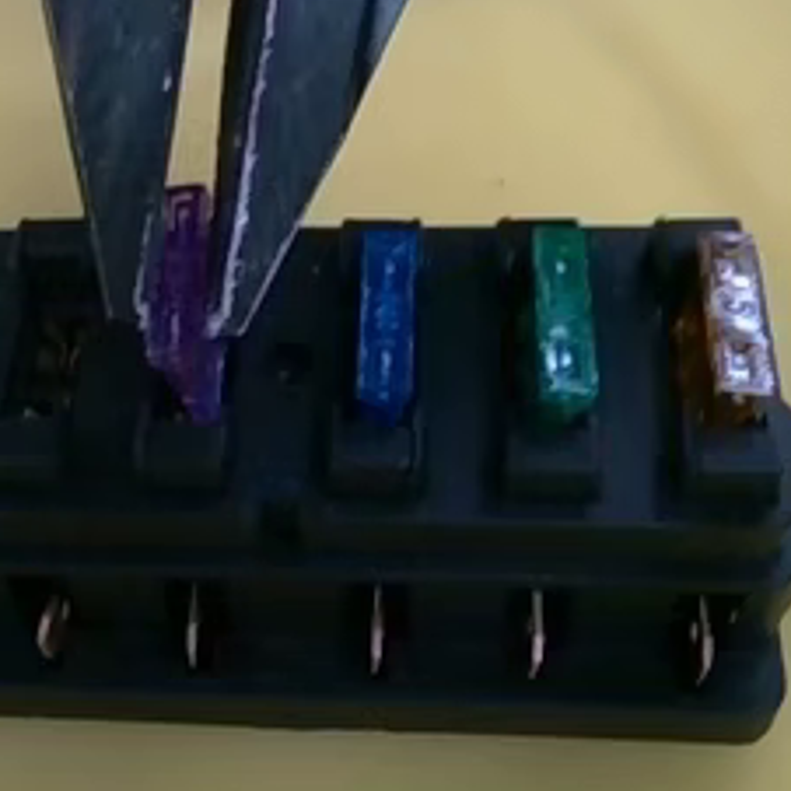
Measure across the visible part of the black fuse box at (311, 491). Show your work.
Actual size ≈ 5.1 cm
Edge pixels: (303, 726), (320, 233)
Size in the image = sqrt((320 - 303)^2 + (726 - 233)^2) = 493 px
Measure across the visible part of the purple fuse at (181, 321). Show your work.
Actual size ≈ 2.2 cm
Edge pixels: (169, 191), (190, 418)
Size in the image = sqrt((190 - 169)^2 + (418 - 191)^2) = 228 px
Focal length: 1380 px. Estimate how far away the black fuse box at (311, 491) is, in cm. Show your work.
Distance from the camera = focal length * actual size / size in the image = 1380 * 5.1 / 493 = 14.3 cm
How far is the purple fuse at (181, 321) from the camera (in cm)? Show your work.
Distance from the camera = focal length * actual size / size in the image = 1380 * 2.2 / 228 = 13.3 cm
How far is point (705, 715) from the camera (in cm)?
13.6
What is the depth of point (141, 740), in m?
0.149
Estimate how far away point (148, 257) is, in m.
0.122
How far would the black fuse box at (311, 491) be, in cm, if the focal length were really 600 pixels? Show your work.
Distance from the camera = focal length * actual size / size in the image = 600 * 5.1 / 493 = 6.2 cm
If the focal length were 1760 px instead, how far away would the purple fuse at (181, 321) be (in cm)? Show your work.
Distance from the camera = focal length * actual size / size in the image = 1760 * 2.2 / 228 = 17.0 cm
